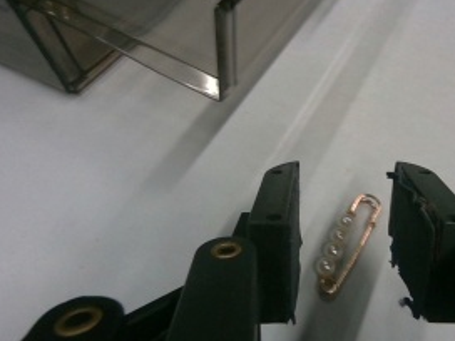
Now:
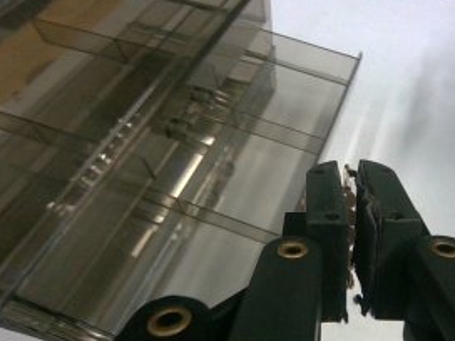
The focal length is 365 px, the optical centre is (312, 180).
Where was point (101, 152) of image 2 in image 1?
out of view
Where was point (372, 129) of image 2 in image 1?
out of view
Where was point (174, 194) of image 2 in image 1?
out of view
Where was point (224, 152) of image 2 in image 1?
out of view
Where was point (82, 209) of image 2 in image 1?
out of view
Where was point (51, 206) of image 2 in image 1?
out of view
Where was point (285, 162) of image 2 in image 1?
out of view
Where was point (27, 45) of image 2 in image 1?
out of view
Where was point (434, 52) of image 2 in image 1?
out of view
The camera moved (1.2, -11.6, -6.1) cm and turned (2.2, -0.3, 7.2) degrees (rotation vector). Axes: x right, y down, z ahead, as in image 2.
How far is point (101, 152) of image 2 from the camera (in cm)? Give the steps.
Match in image 1: out of view, so can't triangulate
Estimated depth ≈ 15.2 cm
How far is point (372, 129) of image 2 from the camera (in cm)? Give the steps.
Match in image 1: out of view, so can't triangulate
Estimated depth ≈ 30.1 cm
